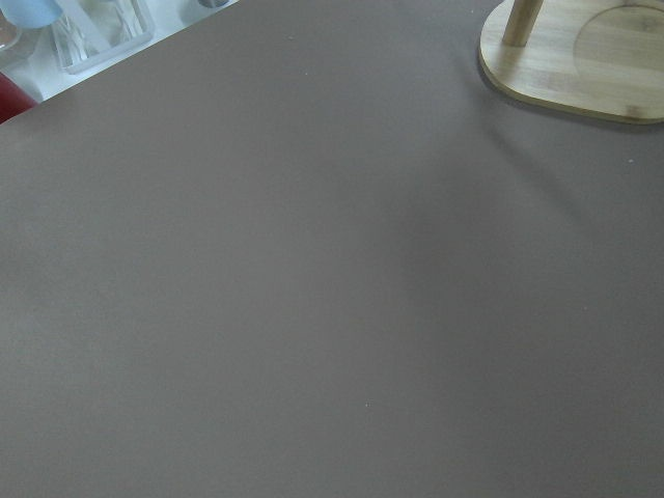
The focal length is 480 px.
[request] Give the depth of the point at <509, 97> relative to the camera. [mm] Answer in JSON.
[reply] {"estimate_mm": 478}
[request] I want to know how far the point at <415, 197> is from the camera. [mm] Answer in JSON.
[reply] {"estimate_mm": 461}
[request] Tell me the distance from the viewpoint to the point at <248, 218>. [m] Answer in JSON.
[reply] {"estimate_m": 0.474}
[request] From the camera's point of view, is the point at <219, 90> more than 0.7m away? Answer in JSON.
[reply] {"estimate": false}
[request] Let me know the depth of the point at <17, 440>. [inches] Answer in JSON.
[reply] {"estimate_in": 17.4}
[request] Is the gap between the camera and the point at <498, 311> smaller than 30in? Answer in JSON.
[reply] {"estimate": true}
